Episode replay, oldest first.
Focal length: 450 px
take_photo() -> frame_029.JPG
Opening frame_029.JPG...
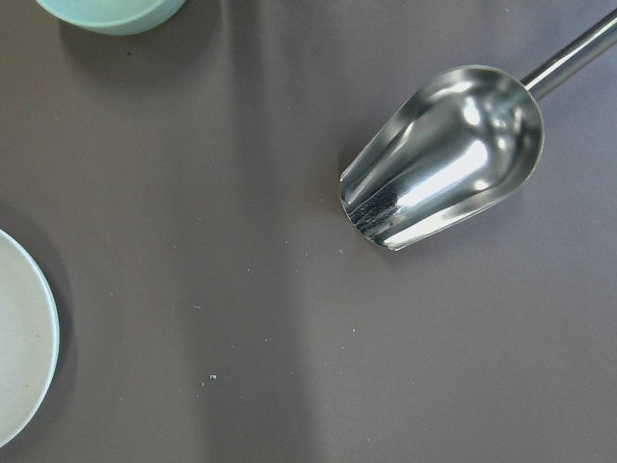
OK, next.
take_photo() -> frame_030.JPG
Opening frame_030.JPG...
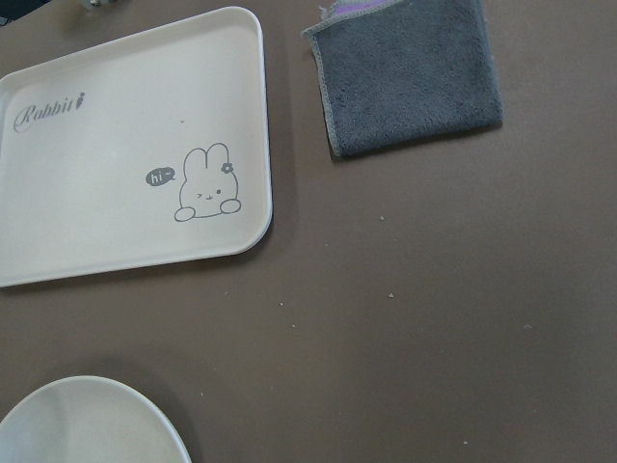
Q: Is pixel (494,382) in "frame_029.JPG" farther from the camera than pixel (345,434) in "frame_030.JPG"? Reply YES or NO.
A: YES.
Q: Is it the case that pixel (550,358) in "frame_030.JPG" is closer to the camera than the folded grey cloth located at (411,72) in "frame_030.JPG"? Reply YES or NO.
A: YES.
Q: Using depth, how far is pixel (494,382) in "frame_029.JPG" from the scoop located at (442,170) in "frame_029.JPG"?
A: 0.170 m.
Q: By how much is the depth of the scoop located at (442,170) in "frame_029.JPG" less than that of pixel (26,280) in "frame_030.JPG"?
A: 0.067 m.
